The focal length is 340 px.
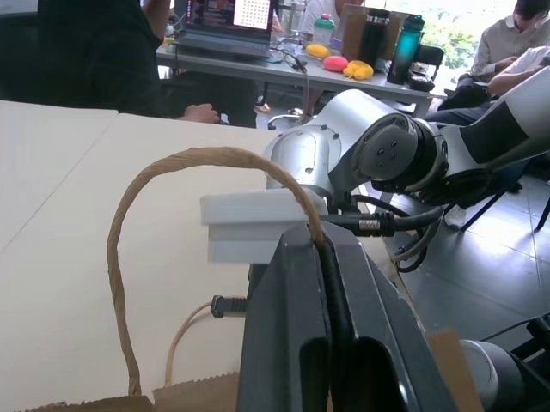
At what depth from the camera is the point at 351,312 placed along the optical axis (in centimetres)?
6.1

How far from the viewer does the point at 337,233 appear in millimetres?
83

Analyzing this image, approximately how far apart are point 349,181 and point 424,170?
0.288ft

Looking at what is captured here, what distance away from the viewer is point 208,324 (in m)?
0.300

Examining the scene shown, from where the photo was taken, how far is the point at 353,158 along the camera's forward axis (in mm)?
263

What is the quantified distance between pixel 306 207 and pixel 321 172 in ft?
0.524

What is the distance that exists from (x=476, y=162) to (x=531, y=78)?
0.082 meters

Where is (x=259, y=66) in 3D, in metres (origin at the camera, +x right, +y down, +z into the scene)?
(-0.047, -0.430, 1.024)

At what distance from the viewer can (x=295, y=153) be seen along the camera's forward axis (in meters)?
0.250

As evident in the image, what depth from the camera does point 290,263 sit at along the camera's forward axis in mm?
71

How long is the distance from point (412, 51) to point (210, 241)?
3.556 ft

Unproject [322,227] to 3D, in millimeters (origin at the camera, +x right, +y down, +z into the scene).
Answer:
(12, 5, 86)

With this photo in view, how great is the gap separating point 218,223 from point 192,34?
1.127m

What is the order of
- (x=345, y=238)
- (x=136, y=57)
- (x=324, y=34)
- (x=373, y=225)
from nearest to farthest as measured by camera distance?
(x=345, y=238), (x=373, y=225), (x=136, y=57), (x=324, y=34)

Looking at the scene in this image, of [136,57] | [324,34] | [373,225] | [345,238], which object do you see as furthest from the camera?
[324,34]

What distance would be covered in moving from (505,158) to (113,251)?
33.8 cm

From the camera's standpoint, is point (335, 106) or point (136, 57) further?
point (136, 57)

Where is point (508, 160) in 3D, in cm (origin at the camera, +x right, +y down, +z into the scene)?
(21.7, -4.4, 31.2)

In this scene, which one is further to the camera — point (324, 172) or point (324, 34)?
point (324, 34)

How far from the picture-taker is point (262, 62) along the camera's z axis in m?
1.061

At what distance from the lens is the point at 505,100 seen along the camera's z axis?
0.300 meters

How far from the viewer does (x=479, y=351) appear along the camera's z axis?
0.393m

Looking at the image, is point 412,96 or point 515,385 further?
point 412,96
